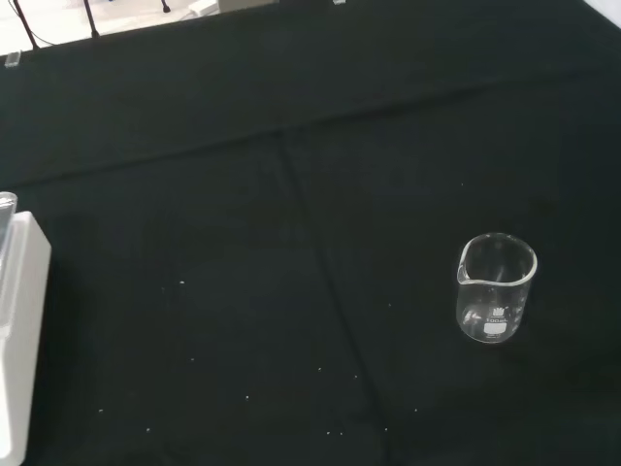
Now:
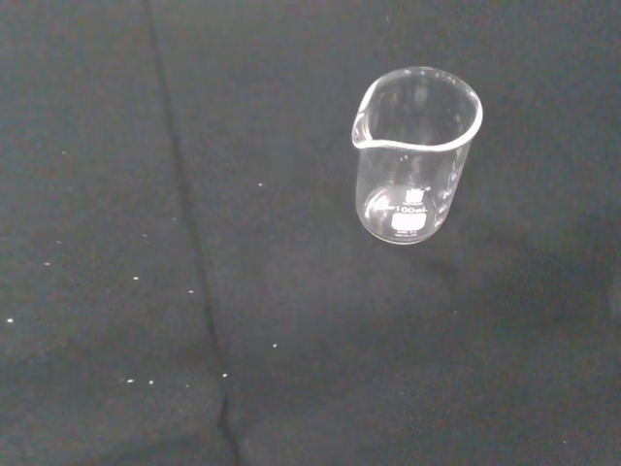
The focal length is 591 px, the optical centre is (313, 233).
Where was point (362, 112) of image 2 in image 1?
[462, 263]
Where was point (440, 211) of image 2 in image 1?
[515, 320]
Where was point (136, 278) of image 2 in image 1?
[319, 369]
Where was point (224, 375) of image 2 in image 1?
[385, 429]
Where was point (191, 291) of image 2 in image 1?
[356, 376]
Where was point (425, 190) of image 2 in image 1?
[505, 308]
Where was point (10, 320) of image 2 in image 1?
[247, 397]
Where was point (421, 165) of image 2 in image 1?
[501, 293]
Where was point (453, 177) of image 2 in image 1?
[522, 299]
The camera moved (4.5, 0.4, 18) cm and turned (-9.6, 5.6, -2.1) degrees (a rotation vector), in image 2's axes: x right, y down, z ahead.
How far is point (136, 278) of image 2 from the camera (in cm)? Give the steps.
Match in image 1: (319, 369)
Lens distortion: small
Corrected for the turn = (319, 369) rotated by (9.6, -5.6, 2.1) degrees = (258, 267)
Parallax in x = 258 - 136 = 122 px
Pixels from centre = 258 - 313 = -55 px
Depth = (focal length × move right - pixels from centre × move ahead) / parallax = (591 × 4.5 - (-55) × 18) / 122 = (2659.5 - (-990)) / 122 = 3649.5 / 122 = 29.9 cm
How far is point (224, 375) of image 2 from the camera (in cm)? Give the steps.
Match in image 1: (385, 429)
Lens distortion: small
Corrected for the turn = (385, 429) rotated by (9.6, -5.6, 2.1) degrees = (320, 324)
Parallax in x = 320 - 224 = 96 px
Pixels from centre = 320 - 313 = 7 px
Depth = (focal length × move right - pixels from centre × move ahead) / parallax = (591 × 4.5 - 7 × 18) / 96 = (2659.5 - 126) / 96 = 2533.5 / 96 = 26.4 cm
